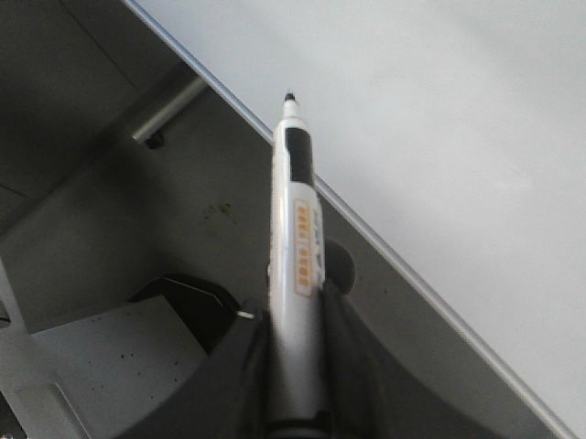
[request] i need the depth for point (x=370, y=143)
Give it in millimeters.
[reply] Point (x=370, y=143) appears at a camera distance of 423 mm.
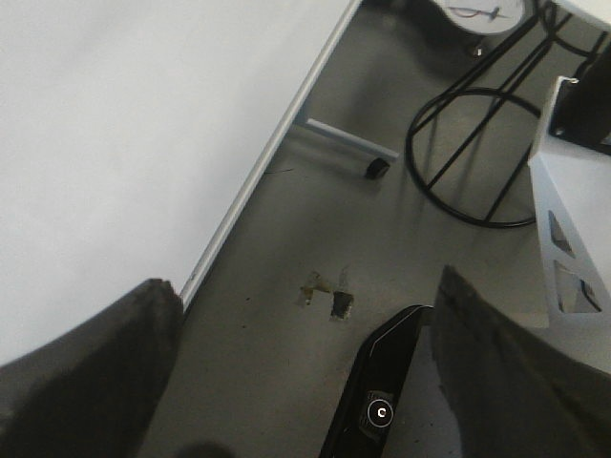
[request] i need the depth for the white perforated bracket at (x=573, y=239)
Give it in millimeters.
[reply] The white perforated bracket at (x=573, y=239) appears at a camera distance of 501 mm.
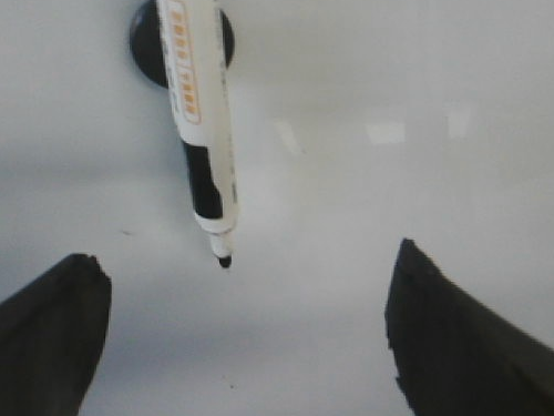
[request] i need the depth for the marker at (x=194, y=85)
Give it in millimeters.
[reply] The marker at (x=194, y=85) appears at a camera distance of 139 mm.
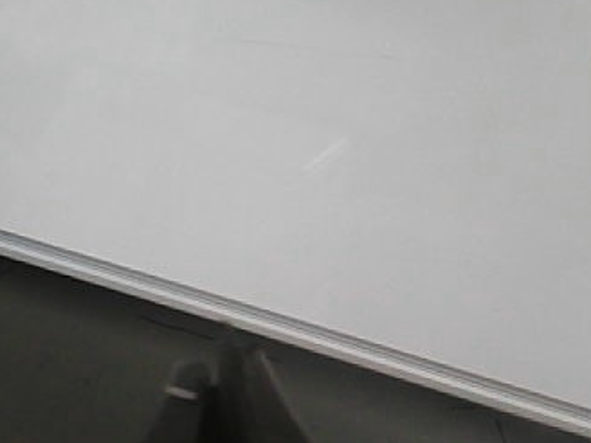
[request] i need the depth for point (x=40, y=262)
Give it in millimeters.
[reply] Point (x=40, y=262) appears at a camera distance of 510 mm.
